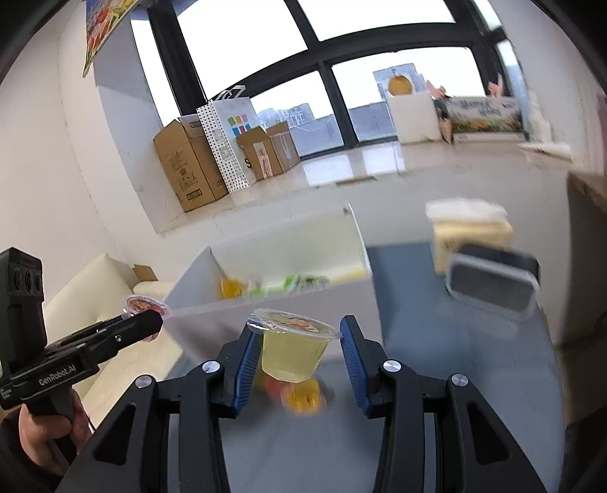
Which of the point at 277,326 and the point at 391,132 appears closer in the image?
the point at 277,326

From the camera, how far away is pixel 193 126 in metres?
0.74

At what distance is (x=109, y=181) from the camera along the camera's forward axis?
77.5 cm

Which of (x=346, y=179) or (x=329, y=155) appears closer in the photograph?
(x=346, y=179)

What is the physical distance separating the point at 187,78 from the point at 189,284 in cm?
130.0

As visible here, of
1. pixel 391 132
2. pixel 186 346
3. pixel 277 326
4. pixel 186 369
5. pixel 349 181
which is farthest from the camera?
pixel 391 132

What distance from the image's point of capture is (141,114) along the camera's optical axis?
0.71 m

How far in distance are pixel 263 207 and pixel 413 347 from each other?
485 millimetres

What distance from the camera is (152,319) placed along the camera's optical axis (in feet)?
0.48

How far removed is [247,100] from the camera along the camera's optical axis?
35.04 inches

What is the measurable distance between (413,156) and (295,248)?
0.41m

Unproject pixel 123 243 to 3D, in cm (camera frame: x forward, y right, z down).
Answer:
(103.1, -98.1, -10.7)

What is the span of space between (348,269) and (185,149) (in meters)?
0.79

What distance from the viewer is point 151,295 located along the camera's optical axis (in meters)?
1.00

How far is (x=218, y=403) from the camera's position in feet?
0.21

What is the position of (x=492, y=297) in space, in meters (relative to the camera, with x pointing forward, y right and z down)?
(0.221, 0.248, 0.045)

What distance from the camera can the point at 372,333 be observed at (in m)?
0.25

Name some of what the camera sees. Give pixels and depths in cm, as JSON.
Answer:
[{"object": "yellow-green jelly cup", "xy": [290, 357], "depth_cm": 10.6}, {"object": "bin", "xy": [288, 243], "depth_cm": 42.2}, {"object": "cream box", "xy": [470, 231], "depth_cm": 26.3}, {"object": "grey table", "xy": [436, 341], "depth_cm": 23.7}]
